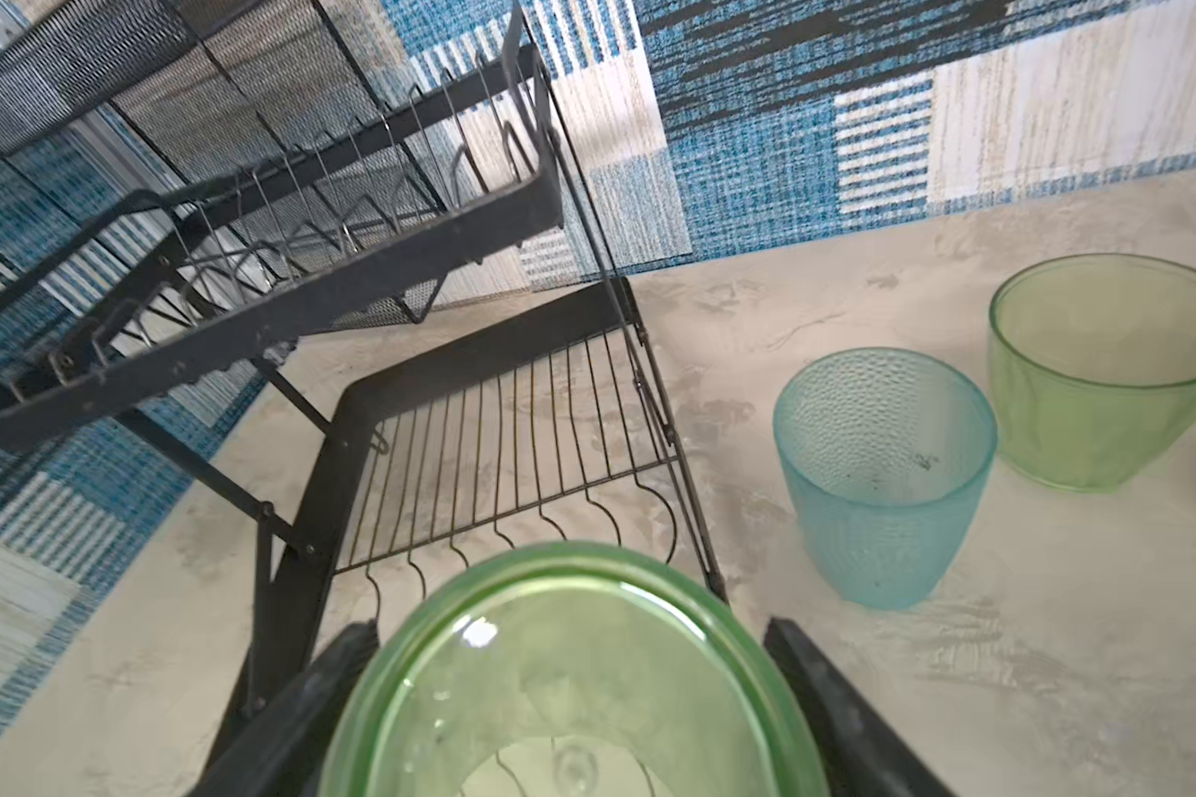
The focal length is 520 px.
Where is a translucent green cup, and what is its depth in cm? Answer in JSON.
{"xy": [1122, 337], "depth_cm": 26.4}
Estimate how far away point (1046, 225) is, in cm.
39.0
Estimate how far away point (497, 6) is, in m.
0.447
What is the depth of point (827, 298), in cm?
42.6
